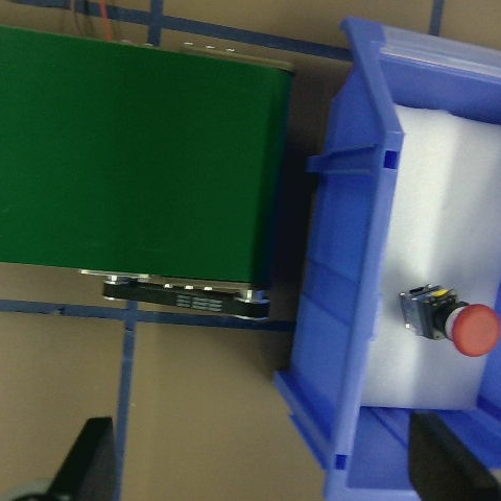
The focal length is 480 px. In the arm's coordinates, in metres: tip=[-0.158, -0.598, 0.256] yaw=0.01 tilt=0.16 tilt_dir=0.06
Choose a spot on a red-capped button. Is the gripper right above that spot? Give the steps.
Red-capped button: at (476, 328)
Going straight down, the gripper lands at: (198, 308)
Error right in the picture ≈ 0.192 m
Error up in the picture ≈ -0.015 m
Picture right, in the arm's axes = (cos(yaw), sin(yaw)) = (cos(0.01), sin(0.01)) = (1.000, 0.010)
Picture up, in the arm's axes = (-sin(yaw), cos(yaw)) = (-0.010, 1.000)
Move = error right * picture right + error up * picture up = 0.192 * (1.000, 0.010) + (-0.015) * (-0.010, 1.000) = (0.192, -0.013) m
Target = tip + move = (-0.158, -0.598) + (0.192, -0.013) = (0.034, -0.611) m
Length of the move = sqrt(0.192^2 + (-0.013)^2) = 0.192 m
Lined up (within 0.02 m)? 0.192 >= 0.02, so no
